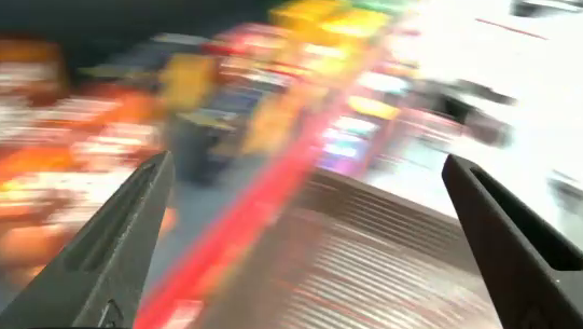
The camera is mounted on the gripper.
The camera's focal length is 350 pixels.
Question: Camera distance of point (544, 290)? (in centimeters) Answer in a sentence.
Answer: Point (544, 290) lies at roughly 7.4 cm from the camera.

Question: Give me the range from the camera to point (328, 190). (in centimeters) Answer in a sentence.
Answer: The range from the camera to point (328, 190) is 68.5 cm.

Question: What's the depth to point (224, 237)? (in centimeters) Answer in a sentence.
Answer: Looking through the camera, point (224, 237) is about 44.1 cm away.

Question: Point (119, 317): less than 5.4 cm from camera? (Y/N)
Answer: N.

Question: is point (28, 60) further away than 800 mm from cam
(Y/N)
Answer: N.

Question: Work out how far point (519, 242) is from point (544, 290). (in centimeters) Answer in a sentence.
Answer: The estimated distance from point (544, 290) to point (519, 242) is 1.2 cm.

